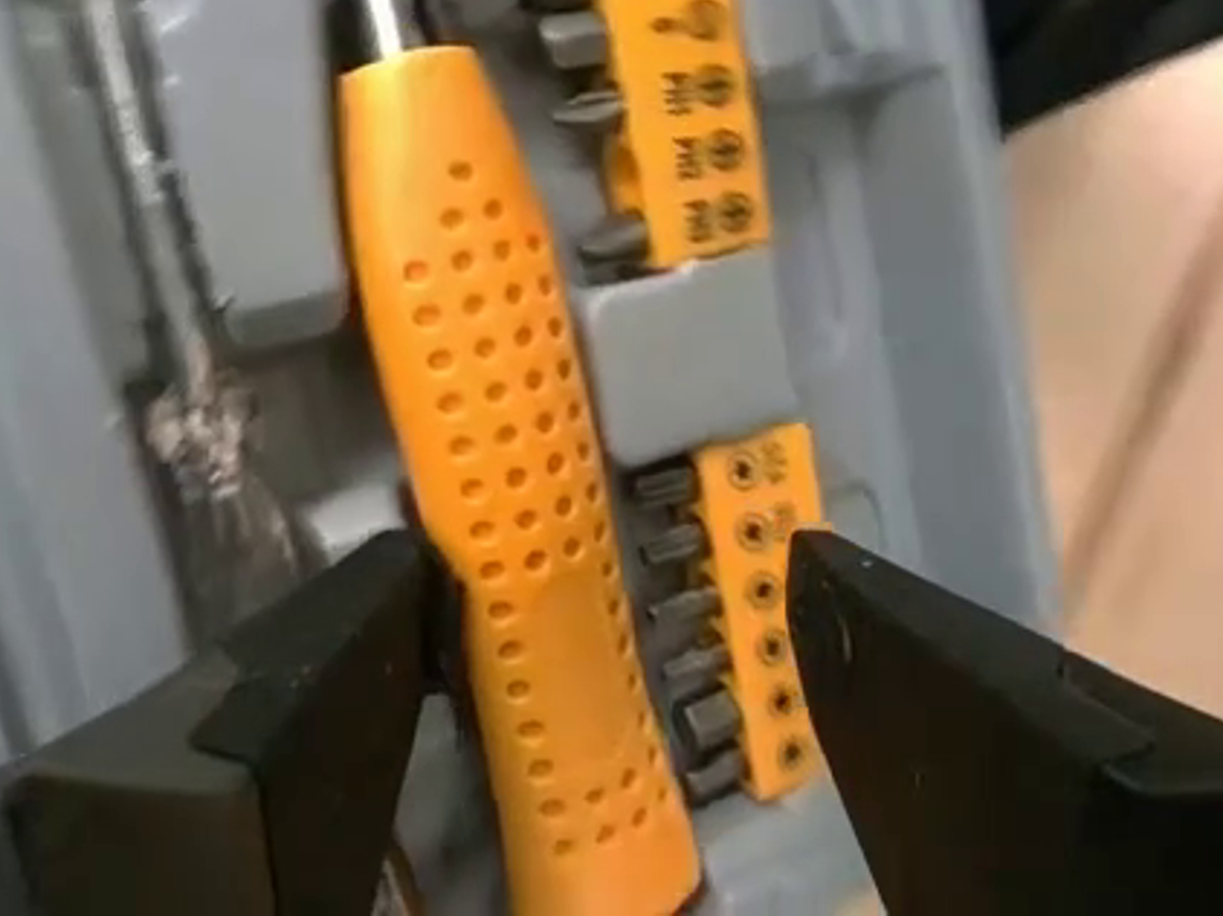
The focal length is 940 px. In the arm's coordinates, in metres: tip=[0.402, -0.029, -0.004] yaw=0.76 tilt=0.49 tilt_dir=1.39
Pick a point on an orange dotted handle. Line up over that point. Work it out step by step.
Orange dotted handle: at (508, 456)
Where the gripper would land: (601, 567)
Offset right in the picture: about -0.016 m
Offset up in the picture: about 0.015 m
Picture right, in the arm's axes = (cos(yaw), sin(yaw)) = (cos(0.76), sin(0.76)) = (0.725, 0.689)
Picture up, in the arm's axes = (-sin(yaw), cos(yaw)) = (-0.689, 0.725)
Move = offset right * picture right + offset up * picture up = -0.016 * (0.725, 0.689) + 0.015 * (-0.689, 0.725) = (-0.022, 0.000) m
Target = tip + move = (0.402, -0.029) + (-0.022, 0.000) = (0.380, -0.029) m
Distance to move = sqrt((-0.022)^2 + 0.000^2) = 0.022 m
Already lined up (within 0.02 m)? 0.022 >= 0.02, so no
